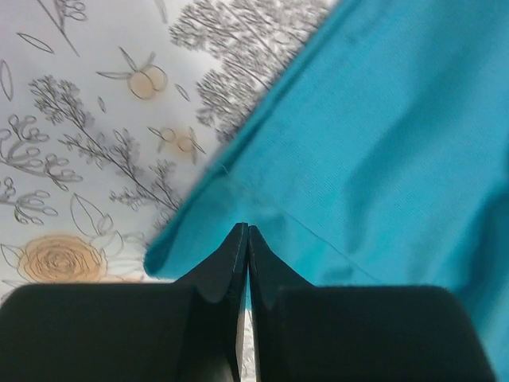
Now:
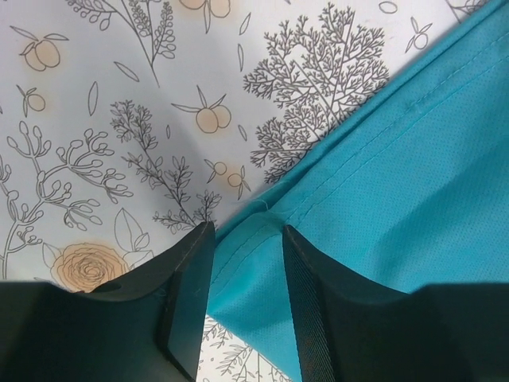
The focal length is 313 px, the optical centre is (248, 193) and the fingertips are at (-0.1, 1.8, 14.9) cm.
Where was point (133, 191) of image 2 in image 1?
[81, 174]
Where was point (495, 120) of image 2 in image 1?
[440, 40]
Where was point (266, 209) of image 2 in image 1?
[225, 173]
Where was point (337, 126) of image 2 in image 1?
[283, 71]
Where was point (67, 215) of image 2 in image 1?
[18, 211]
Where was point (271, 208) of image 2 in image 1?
[231, 170]
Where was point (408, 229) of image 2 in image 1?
[372, 166]
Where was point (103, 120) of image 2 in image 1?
[26, 103]
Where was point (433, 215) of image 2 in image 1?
[395, 148]
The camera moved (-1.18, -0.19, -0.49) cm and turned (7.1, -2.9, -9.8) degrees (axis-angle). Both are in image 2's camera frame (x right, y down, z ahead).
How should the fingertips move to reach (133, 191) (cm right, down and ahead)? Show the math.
Same point in image 1: (81, 174)
Lens distortion: small
Corrected for the turn = (81, 174) rotated by (-7.1, 2.9, 9.8) degrees = (104, 187)
Parallax in x = 104 - 133 = -29 px
Pixels from centre = 104 - 248 = -144 px
Depth = (focal length * move right - pixels from centre * move ahead) / parallax = (313 * (-1.18) - (-144) * (-0.49)) / (-29) = (-369.34 - 70.56) / (-29) = -439.9 / (-29) = 15.2 cm
Right of the camera = (x - centre x) * depth / focal length = (133 - 248) * 15.2 / 313 = -5.6 cm
Down from the camera = (y - centre y) * depth / focal length = (191 - 193) * 15.2 / 313 = -0.1 cm
Offset = (right, down, depth) - fingertips = (-5.6, -0.1, 15.2) - (-0.1, 1.8, 14.9) = (-5.5, -1.9, 0.3) cm
Between the fingers? no
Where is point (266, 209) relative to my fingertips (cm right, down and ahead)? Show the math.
Same point in image 1: (225, 173)
Lens distortion: small
Corrected for the turn = (225, 173) rotated by (-7.1, 2.9, 9.8) degrees = (241, 209)
Parallax in x = 241 - 266 = -25 px
Pixels from centre = 241 - 248 = -7 px
Depth = (focal length * move right - pixels from centre * move ahead) / parallax = (313 * (-1.18) - (-7) * (-0.49)) / (-25) = (-369.34 - 3.43) / (-25) = -372.77 / (-25) = 14.9 cm
Right of the camera = (x - centre x) * depth / focal length = (266 - 248) * 14.9 / 313 = 0.9 cm
Down from the camera = (y - centre y) * depth / focal length = (209 - 193) * 14.9 / 313 = 0.8 cm
Offset = (right, down, depth) - fingertips = (0.9, 0.8, 14.9) - (-0.1, 1.8, 14.9) = (1.0, -1.0, 0.0) cm
Between the fingers? maybe
